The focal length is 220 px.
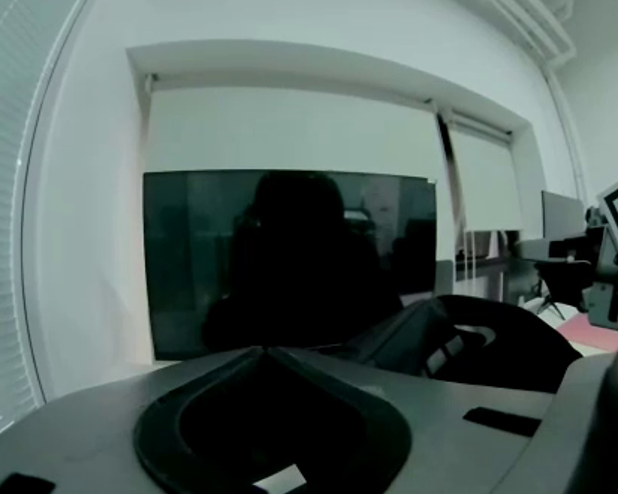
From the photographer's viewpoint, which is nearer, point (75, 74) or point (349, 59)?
point (75, 74)

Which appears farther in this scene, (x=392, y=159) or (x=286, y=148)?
(x=392, y=159)

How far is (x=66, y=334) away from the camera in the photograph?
28.7 cm

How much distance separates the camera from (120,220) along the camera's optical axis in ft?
1.713

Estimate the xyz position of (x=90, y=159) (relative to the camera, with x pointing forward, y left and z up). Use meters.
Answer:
(0.372, 0.531, 0.222)

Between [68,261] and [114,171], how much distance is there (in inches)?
12.35

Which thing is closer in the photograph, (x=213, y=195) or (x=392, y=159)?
(x=213, y=195)

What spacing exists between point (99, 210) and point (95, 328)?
311 mm

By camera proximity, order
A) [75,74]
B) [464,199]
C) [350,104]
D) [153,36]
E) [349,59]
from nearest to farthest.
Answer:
1. [75,74]
2. [153,36]
3. [349,59]
4. [350,104]
5. [464,199]

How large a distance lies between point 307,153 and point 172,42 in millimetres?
625

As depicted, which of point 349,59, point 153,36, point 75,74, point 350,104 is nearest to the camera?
point 75,74

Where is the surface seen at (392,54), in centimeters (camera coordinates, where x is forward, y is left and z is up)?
(77.1, -39.1, 78.5)

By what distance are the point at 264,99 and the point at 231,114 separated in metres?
0.145

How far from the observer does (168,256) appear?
0.348 meters

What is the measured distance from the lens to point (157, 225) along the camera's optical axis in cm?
33.7

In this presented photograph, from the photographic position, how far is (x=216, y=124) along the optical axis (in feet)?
2.287

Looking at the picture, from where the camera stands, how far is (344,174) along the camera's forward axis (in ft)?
1.418

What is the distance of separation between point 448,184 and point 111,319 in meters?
1.442

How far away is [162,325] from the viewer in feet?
1.160

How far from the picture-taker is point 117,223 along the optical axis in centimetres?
50.7

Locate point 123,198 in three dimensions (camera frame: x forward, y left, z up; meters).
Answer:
(0.536, 0.564, 0.151)

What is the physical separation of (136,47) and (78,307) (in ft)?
2.754

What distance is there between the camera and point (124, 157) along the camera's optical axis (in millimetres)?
529
